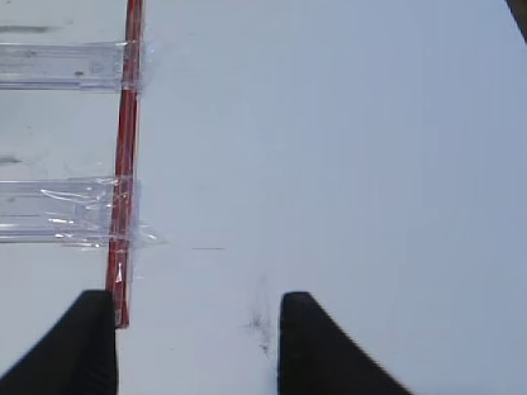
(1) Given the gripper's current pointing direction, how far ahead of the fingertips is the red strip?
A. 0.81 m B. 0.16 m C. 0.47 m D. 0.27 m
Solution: D.
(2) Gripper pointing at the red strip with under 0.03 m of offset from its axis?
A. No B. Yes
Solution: A.
